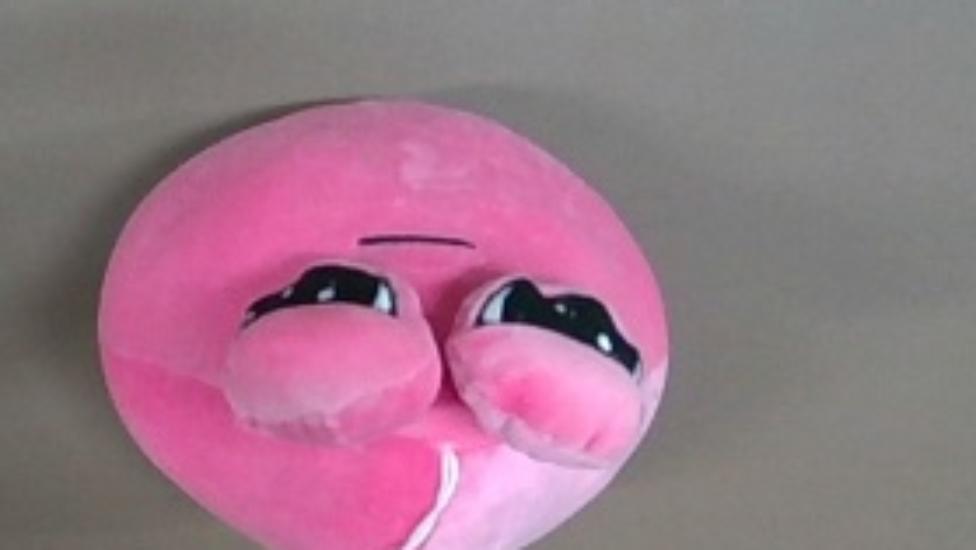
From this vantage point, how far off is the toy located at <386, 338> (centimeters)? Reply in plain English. The toy located at <386, 338> sits about 33.0 centimeters away.
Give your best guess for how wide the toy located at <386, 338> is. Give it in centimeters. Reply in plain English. I'd put it at 15.9 centimeters.
